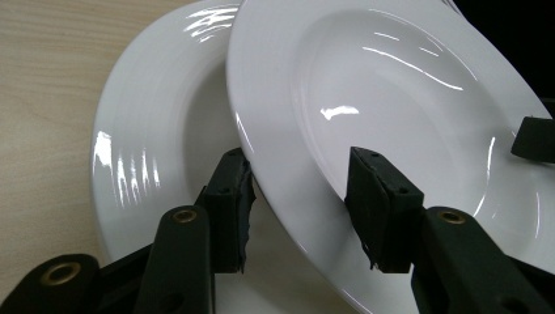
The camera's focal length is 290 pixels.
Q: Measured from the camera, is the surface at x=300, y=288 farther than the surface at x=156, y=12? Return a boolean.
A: False
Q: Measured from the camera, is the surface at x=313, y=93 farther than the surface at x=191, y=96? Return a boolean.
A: True
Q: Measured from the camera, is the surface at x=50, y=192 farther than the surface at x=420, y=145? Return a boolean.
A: False
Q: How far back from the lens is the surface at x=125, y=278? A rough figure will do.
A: 6 centimetres
